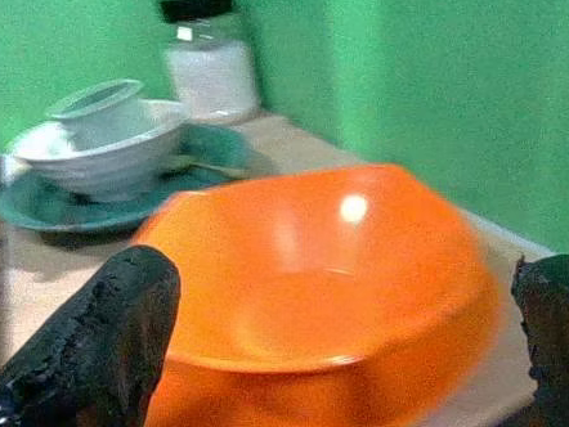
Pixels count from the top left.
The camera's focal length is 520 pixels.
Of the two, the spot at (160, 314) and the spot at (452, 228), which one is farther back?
spot at (452, 228)

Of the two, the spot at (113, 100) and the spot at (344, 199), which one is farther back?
spot at (113, 100)

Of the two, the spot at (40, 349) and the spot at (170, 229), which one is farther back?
spot at (170, 229)

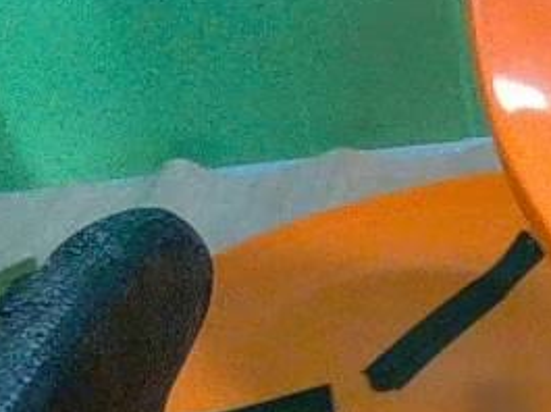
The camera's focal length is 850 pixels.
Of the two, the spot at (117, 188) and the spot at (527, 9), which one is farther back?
spot at (117, 188)

